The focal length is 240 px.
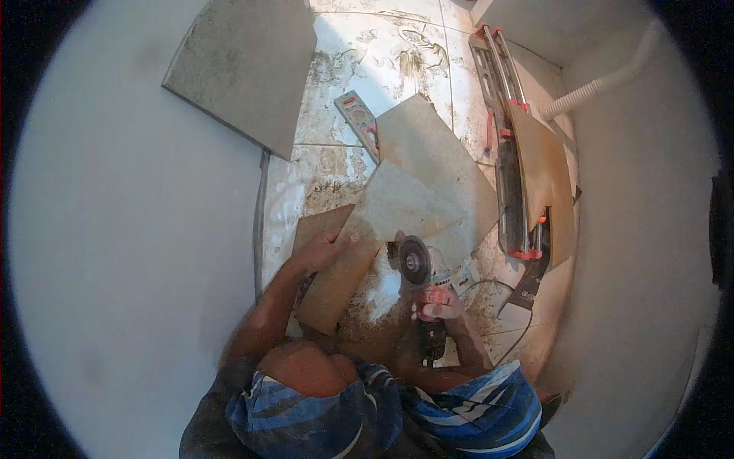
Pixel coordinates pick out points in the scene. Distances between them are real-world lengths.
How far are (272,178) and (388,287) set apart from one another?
0.390m

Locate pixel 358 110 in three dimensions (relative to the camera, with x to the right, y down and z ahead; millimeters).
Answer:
(-27, -289, 516)

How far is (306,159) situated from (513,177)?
570 millimetres

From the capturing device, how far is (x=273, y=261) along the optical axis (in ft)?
1.795

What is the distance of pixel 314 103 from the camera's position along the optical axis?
530 millimetres

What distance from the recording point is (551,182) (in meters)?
0.488

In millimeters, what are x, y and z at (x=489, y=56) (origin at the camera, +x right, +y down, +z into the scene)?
(392, -571, 535)

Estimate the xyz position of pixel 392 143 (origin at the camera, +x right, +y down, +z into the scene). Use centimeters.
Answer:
(5.2, -19.9, 51.0)

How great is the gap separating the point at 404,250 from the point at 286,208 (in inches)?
11.57

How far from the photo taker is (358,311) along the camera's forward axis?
1.849 feet

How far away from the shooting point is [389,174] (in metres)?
0.502

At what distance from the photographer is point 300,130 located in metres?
0.533

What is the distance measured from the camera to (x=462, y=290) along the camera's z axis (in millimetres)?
558

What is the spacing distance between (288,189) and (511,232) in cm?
61.3

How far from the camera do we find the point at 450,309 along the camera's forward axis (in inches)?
16.23

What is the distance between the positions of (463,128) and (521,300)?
54.1 centimetres

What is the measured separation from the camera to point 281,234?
0.543 meters

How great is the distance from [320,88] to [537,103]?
73.0 cm
